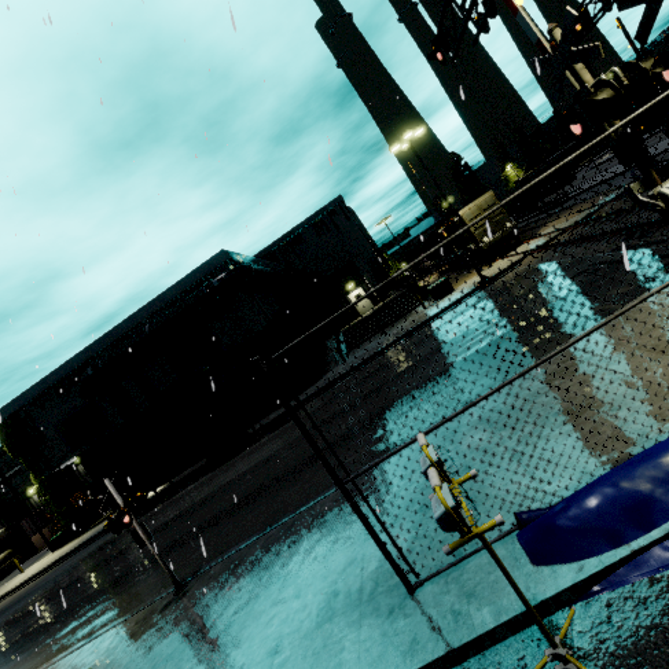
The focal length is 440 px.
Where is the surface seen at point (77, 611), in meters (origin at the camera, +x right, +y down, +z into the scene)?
(-8.16, 8.79, 14.24)

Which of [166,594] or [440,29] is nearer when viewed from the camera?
[166,594]

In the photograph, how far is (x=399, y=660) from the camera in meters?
4.23

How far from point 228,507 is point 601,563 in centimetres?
1266

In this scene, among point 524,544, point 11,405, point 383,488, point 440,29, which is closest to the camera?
point 524,544

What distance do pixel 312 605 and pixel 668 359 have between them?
5815 mm

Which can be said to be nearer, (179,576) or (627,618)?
(627,618)

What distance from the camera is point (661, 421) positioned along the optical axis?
4975mm

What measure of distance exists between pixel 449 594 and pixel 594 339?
5601 mm

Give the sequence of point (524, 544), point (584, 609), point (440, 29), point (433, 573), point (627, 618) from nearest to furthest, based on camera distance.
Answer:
point (627, 618)
point (584, 609)
point (524, 544)
point (433, 573)
point (440, 29)

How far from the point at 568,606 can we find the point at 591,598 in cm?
20

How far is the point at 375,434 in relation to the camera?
11918mm

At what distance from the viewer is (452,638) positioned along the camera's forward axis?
4.08 meters

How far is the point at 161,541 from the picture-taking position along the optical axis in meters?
16.0

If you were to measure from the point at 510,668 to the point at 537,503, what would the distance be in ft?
5.87

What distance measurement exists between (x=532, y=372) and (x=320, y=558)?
507cm

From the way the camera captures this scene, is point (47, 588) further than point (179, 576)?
Yes

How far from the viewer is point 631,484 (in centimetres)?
408

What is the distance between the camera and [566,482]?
16.5 feet

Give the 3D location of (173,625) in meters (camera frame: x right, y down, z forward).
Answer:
(-2.89, 5.21, 8.06)

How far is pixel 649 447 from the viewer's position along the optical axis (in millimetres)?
4724

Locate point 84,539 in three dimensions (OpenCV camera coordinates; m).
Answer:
(-16.11, 13.13, 28.73)

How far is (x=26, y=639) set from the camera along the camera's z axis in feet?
49.4
